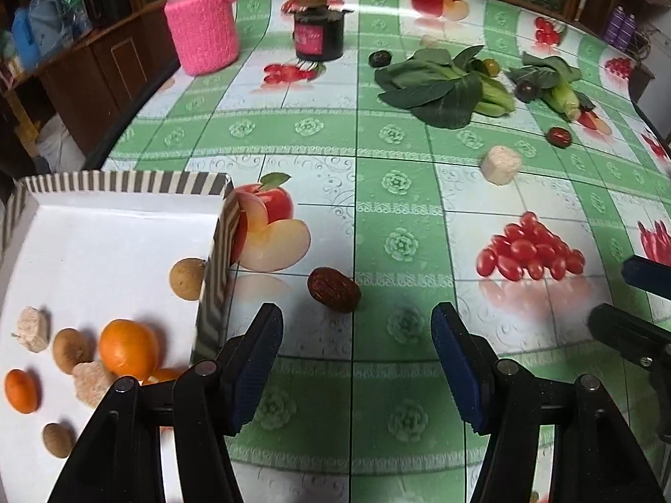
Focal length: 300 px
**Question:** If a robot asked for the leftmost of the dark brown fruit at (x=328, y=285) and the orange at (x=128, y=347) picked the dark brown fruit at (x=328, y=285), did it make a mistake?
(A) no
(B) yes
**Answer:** (B)

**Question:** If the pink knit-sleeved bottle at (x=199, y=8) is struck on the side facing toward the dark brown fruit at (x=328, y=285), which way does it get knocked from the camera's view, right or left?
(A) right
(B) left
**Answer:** (B)

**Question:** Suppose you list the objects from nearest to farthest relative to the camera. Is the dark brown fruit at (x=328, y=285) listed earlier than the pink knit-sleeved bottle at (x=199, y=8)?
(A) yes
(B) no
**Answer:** (A)

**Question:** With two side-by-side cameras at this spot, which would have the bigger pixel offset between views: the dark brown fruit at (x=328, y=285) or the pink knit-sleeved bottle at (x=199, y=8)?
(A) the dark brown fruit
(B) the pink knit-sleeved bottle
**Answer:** (A)

